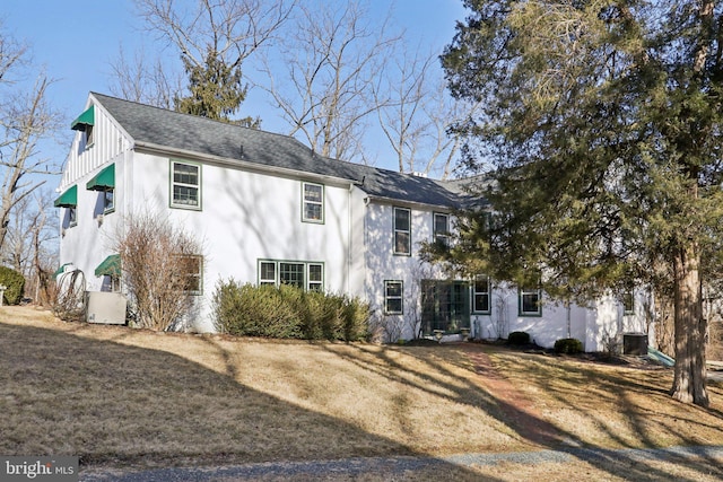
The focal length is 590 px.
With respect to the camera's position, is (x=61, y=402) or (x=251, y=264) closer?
(x=61, y=402)

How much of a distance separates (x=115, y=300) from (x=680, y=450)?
11.9 meters

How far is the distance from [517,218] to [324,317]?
6804mm

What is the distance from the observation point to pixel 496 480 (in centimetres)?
687

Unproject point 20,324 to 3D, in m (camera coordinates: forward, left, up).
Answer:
(12.91, 7.45, -1.83)

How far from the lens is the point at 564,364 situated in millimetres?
15812

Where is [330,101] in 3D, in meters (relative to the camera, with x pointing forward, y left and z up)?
(32.81, 1.73, 7.78)

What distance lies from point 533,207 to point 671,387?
541cm

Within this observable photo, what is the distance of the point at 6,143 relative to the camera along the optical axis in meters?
29.0

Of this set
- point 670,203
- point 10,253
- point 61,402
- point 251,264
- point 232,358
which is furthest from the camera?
point 10,253

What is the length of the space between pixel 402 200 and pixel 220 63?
15.5 m

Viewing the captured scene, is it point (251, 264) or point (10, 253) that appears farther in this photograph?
point (10, 253)

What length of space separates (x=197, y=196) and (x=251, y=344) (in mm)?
4564

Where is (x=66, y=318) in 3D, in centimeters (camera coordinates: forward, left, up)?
(1410, 706, -186)

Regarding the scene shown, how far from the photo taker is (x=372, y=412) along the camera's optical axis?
9656mm

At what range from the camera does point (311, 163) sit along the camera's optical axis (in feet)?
64.0

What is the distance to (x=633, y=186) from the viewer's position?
9977 mm

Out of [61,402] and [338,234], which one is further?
[338,234]

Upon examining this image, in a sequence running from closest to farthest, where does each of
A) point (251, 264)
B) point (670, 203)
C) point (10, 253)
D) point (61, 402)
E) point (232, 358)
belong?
point (61, 402) → point (670, 203) → point (232, 358) → point (251, 264) → point (10, 253)

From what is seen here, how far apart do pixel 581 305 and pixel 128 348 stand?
9.10 metres

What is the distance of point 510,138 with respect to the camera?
10.9m

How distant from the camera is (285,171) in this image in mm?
17578

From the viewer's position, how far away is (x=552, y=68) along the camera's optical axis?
10.3 metres
